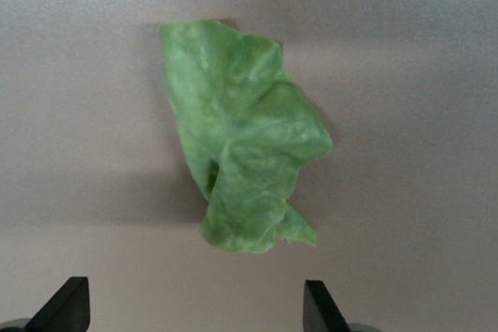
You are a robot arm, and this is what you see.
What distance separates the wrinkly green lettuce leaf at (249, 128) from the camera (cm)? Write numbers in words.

Eighteen centimetres

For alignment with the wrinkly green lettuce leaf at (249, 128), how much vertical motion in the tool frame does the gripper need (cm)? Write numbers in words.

Eight centimetres up

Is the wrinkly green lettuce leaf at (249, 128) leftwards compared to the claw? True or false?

False

